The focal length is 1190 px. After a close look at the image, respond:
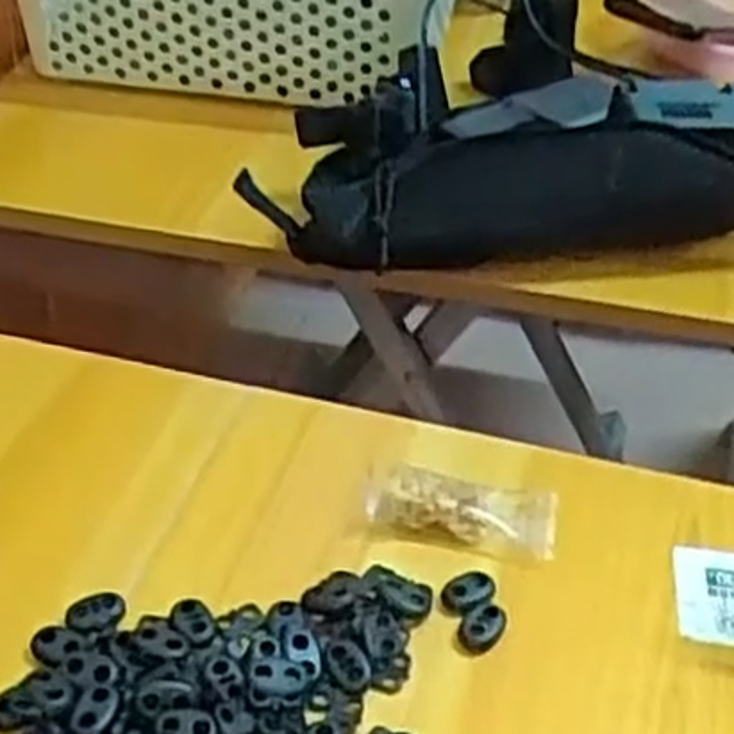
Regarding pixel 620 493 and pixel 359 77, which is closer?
pixel 620 493

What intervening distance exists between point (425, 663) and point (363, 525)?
0.233 ft

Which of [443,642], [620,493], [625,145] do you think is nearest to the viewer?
[443,642]

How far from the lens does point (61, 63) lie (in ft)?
2.68

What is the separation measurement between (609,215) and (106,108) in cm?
36.4

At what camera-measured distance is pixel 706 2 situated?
91.7 centimetres

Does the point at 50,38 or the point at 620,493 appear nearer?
the point at 620,493

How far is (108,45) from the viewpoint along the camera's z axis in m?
0.80

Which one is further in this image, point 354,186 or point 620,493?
point 354,186

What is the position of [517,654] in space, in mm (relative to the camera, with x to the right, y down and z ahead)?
(55, 106, 438)

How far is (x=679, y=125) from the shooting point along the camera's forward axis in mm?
632

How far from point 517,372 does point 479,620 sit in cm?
93.3

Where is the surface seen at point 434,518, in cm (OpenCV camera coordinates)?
(2.7, 6.1, 48.0)

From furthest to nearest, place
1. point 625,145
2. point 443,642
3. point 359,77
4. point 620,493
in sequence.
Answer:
1. point 359,77
2. point 625,145
3. point 620,493
4. point 443,642

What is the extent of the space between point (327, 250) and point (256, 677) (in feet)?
0.91

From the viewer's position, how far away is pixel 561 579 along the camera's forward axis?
469 millimetres

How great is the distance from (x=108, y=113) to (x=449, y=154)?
0.967ft

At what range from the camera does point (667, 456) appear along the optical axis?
1.31 meters

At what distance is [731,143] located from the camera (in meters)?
0.65

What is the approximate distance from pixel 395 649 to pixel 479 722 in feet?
0.13

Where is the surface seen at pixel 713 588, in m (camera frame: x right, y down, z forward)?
(0.136, 0.087, 0.468)

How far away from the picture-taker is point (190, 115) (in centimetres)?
80.7

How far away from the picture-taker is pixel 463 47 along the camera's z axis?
94.2cm
